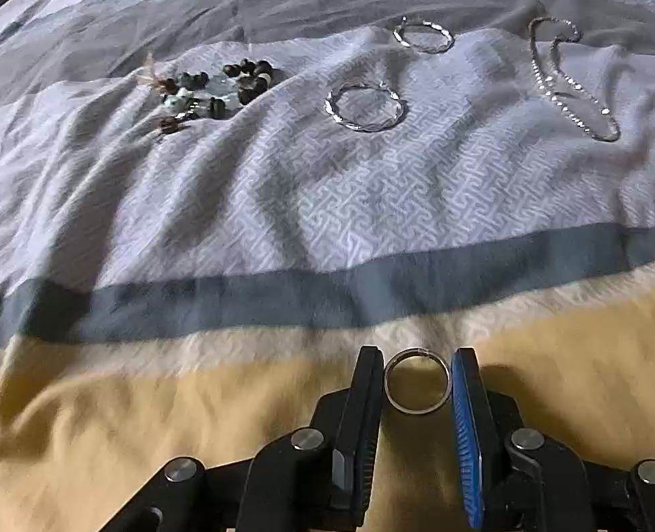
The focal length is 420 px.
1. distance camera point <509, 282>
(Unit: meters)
about 0.138m
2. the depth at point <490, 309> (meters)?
about 0.134m
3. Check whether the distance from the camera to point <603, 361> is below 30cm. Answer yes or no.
yes
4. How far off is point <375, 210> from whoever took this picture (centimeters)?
about 16.1cm
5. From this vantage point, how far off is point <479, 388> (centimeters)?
about 9.5cm
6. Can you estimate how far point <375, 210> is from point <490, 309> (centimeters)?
about 5.9cm
